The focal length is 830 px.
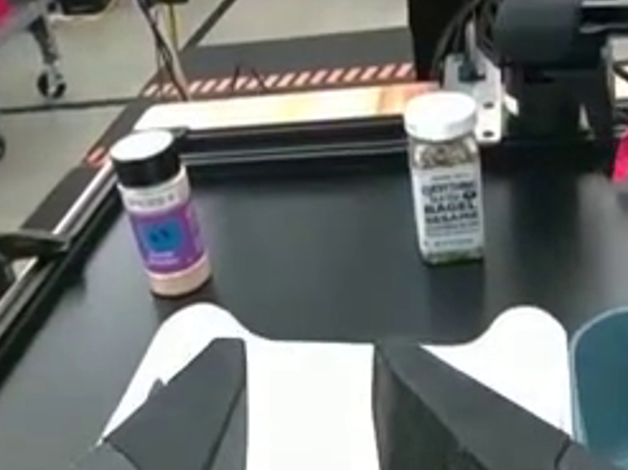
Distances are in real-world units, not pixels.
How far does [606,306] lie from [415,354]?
17.43 inches

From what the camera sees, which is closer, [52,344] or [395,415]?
[395,415]

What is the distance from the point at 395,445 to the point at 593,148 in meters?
0.604

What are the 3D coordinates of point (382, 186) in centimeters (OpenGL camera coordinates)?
(5.3, 3.9, -67.1)

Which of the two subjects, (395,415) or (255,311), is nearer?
(395,415)

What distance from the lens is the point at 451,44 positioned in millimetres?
823

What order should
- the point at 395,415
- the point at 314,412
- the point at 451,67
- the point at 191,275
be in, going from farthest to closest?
the point at 451,67, the point at 191,275, the point at 314,412, the point at 395,415

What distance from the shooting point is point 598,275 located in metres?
0.538

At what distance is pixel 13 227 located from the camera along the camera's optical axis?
2521 millimetres

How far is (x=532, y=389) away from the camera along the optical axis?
0.364 m

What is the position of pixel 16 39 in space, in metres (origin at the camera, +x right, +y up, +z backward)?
(-1.540, 1.011, -4.107)

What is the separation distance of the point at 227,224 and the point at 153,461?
59.3 centimetres

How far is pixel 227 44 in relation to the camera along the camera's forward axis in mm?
3535

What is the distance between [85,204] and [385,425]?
2.096ft

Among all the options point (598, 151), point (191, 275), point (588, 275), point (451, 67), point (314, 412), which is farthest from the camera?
point (451, 67)

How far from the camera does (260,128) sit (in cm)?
76.6

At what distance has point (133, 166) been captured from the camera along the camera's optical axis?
538 mm

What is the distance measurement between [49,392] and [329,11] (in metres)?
3.331

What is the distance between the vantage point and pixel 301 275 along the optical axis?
58.7cm

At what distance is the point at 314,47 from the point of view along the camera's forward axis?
10.922 ft

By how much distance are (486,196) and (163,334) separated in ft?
1.010

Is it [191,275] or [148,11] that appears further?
[148,11]

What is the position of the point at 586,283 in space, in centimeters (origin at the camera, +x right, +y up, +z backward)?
(16.8, -3.0, -53.3)
